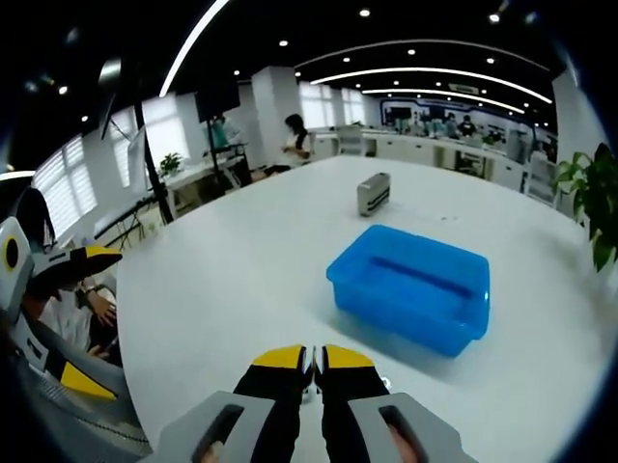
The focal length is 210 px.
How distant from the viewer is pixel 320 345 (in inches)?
7.44

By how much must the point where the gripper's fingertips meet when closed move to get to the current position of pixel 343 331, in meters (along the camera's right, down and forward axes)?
(0.030, 0.026, 0.075)

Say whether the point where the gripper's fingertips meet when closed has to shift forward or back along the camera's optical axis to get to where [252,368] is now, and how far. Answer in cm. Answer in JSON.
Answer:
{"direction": "back", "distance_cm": 5.3}

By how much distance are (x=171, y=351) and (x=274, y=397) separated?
218 mm

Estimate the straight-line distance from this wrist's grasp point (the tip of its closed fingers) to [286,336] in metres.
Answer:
0.089

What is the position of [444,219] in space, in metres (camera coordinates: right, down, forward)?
(0.285, -0.061, 0.367)

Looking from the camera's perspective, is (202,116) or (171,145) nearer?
(202,116)

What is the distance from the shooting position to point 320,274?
280 millimetres

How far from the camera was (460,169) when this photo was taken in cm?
347.6

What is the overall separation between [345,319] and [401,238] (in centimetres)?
12.7

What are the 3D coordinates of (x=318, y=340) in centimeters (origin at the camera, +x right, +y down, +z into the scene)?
(0.7, 9.5, 19.5)

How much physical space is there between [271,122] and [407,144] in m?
2.785

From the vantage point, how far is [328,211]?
1.469 ft

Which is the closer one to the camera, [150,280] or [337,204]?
[150,280]

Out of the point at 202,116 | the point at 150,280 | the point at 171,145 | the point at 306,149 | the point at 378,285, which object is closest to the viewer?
the point at 378,285

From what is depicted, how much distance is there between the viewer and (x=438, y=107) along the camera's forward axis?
357.1 cm

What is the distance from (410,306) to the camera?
0.507ft

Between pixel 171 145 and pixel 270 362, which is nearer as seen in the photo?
pixel 270 362

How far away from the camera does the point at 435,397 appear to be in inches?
4.66

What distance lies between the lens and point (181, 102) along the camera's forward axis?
106.96 inches

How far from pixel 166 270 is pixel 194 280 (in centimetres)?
10.1

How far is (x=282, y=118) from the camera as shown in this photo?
3.556 m

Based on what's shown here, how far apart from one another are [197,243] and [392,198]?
1.574ft

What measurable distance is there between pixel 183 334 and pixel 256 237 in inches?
9.09

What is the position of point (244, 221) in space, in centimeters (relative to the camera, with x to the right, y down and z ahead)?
(-15.7, -6.3, 46.1)

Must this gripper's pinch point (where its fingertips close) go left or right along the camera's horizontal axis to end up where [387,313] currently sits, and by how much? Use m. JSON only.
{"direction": "right", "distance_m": 0.068}

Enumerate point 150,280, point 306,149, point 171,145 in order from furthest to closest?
point 171,145
point 306,149
point 150,280
